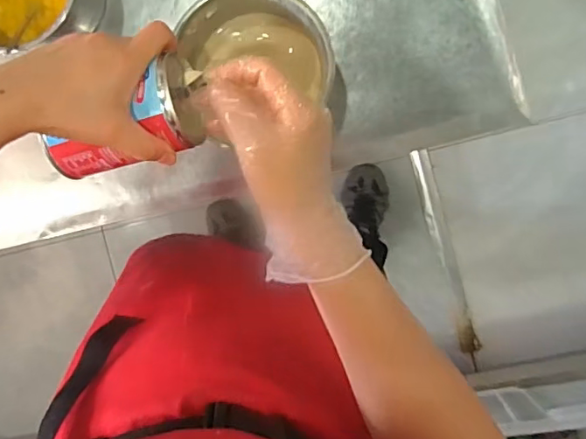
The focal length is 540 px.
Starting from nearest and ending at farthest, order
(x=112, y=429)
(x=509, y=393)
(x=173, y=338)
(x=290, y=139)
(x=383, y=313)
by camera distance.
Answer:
(x=290, y=139) < (x=383, y=313) < (x=112, y=429) < (x=173, y=338) < (x=509, y=393)

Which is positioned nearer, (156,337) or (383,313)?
(383,313)

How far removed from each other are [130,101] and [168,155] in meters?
0.05

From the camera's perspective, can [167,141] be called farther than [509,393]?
No

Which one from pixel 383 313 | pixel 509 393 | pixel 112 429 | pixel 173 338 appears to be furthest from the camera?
pixel 509 393

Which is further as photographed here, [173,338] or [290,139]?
[173,338]

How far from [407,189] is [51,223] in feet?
3.04

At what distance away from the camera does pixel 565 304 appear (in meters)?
1.41

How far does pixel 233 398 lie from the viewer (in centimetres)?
41.1

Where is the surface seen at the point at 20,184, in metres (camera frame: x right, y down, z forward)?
(-0.305, -0.039, 0.568)

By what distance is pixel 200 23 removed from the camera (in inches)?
16.81

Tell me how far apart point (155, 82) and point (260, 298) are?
24.7cm

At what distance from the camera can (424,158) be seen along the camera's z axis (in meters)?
1.32

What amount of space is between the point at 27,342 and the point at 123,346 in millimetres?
1221

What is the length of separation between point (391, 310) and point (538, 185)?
1.13 metres

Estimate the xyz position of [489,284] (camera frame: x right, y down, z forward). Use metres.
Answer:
(0.455, 0.140, 1.397)

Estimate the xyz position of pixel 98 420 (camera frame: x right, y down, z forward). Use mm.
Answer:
(-150, 149, 422)

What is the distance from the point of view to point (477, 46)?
50.2 cm

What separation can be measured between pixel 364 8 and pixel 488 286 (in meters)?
1.04

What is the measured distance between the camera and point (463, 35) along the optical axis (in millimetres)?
499

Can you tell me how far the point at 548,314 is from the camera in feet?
4.64

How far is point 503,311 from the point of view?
4.611 feet

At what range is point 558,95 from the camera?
130.2 centimetres
